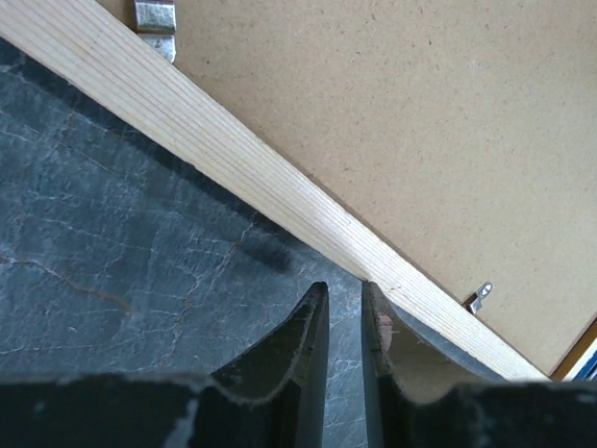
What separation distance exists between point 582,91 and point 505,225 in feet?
0.203

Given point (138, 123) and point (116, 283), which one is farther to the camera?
point (116, 283)

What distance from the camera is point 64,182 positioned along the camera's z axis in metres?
0.113

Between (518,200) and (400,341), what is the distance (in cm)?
11.8

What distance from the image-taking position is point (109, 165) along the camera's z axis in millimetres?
116

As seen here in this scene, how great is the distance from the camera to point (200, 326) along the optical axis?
14.8 centimetres

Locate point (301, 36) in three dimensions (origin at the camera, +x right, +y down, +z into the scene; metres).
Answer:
(0.001, -0.046, 0.112)

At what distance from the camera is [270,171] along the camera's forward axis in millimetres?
113

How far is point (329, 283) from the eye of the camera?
166 mm

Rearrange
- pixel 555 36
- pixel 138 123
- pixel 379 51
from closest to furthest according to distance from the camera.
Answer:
1. pixel 138 123
2. pixel 379 51
3. pixel 555 36

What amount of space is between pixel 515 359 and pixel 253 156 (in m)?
0.185

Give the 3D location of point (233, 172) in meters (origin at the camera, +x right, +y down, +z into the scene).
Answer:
(-0.015, -0.012, 0.109)

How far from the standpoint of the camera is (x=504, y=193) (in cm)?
17.3

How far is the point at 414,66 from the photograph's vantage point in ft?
0.426

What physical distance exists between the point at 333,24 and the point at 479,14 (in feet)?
0.168

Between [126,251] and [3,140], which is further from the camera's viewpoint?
[126,251]

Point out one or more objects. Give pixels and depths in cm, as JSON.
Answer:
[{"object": "pale strip", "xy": [213, 140], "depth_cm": 10.3}]

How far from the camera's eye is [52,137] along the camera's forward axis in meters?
0.108
